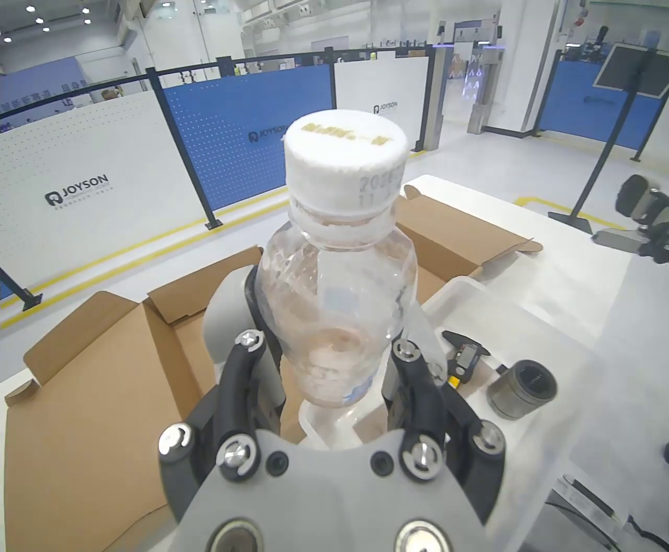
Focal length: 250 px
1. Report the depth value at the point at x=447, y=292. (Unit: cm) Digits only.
35.3
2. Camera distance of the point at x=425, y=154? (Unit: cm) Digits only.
315.0
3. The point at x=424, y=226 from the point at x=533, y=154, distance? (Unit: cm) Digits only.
379.6
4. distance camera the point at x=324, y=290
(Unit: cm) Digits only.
8.4
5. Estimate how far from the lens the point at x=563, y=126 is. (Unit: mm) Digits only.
3176
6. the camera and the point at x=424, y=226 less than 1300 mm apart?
Yes.
